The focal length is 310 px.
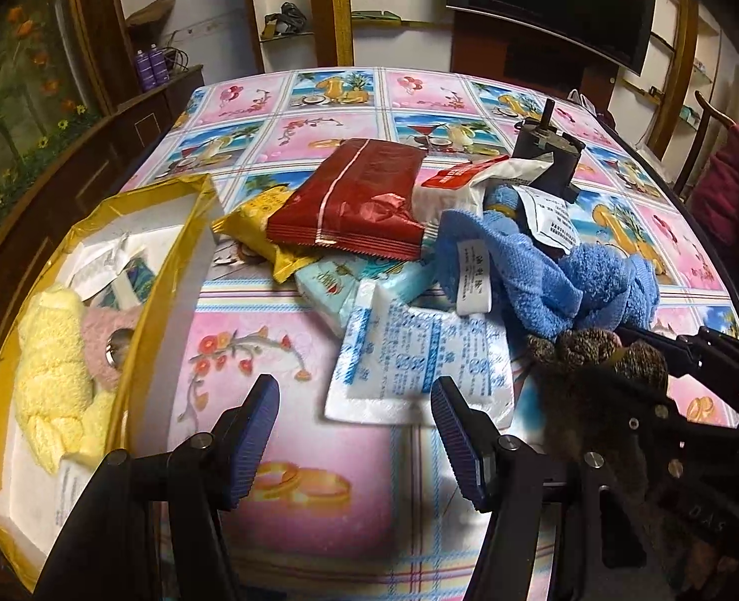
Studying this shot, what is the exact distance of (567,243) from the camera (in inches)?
6.69

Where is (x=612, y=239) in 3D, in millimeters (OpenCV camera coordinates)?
(220, -56, 210)

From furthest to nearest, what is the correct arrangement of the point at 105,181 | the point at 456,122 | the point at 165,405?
the point at 105,181
the point at 456,122
the point at 165,405

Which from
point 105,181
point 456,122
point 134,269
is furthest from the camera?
point 105,181

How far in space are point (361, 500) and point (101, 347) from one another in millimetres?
141

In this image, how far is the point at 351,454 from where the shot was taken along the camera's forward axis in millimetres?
124

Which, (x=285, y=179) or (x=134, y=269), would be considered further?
(x=285, y=179)

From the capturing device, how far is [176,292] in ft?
0.468

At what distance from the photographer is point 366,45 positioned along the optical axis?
1073mm

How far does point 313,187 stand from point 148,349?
0.402ft

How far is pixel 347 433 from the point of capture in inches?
5.12

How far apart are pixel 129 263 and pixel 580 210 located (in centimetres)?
37.6

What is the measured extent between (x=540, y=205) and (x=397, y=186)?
3.72 inches

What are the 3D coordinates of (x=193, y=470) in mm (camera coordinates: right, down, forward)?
(-44, 42, 59)

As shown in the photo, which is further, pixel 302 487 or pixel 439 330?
pixel 439 330

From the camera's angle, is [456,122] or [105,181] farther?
[105,181]

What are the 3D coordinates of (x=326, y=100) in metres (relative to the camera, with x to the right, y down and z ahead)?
(-0.056, -0.278, 0.360)

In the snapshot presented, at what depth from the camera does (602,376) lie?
0.345 ft

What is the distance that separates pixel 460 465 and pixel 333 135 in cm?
32.0

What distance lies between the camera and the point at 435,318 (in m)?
0.144

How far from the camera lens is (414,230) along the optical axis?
15.1cm

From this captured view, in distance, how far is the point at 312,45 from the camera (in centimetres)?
102.6

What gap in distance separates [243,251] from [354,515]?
0.569 feet
